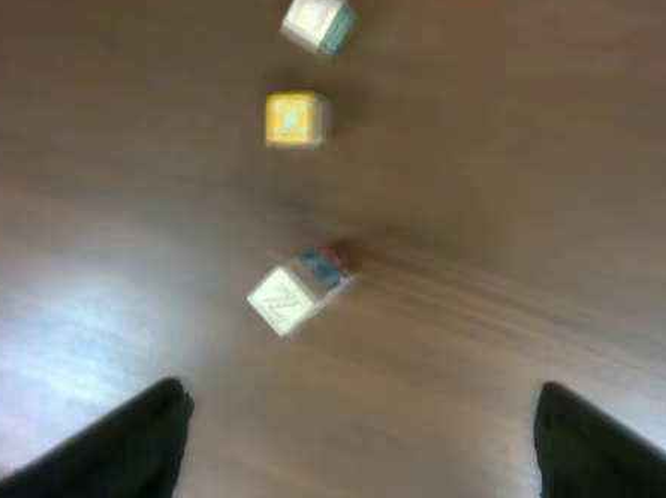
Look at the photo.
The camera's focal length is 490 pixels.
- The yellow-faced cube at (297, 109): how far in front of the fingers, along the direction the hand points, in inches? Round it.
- Approx. 10 inches.
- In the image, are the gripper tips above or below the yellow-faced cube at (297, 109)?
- Below.
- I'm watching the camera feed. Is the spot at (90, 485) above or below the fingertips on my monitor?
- Below.
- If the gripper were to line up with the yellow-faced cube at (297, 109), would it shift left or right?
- left
